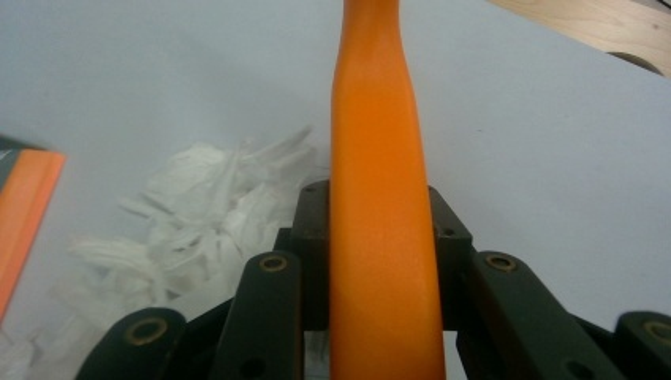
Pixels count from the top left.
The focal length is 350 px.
Looking at this photo, what's the depth of the surface at x=155, y=192? Answer in a sentence. The surface at x=155, y=192 is at a depth of 158 mm.
Measure the straight-line distance from the surface at x=26, y=277 to the surface at x=38, y=262. Reply in plain English. Straight-line distance, the surface at x=26, y=277 to the surface at x=38, y=262: 7 mm.
Does the surface at x=216, y=67 fall at a range of less than 100 mm from the camera? No.
If I'm looking through this camera, how far away is the surface at x=538, y=92? Answer in a sentence. From the look of it, the surface at x=538, y=92 is 187 mm from the camera.
Which is the more faraway one, the surface at x=361, y=130 or the surface at x=284, y=154? Answer in a sentence. Of the pair the surface at x=361, y=130 and the surface at x=284, y=154, the one farther out is the surface at x=284, y=154.
